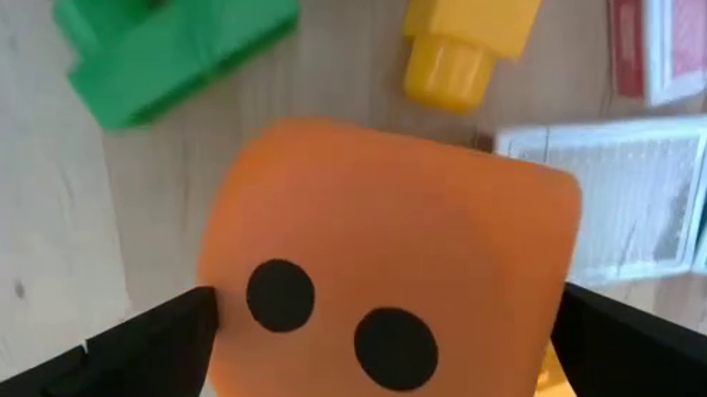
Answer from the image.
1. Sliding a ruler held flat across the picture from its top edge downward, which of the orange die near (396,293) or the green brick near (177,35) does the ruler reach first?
The green brick.
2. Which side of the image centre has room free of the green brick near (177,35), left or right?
Right.
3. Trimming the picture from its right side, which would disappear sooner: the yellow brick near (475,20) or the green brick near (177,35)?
The yellow brick.
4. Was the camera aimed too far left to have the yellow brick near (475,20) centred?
Yes.
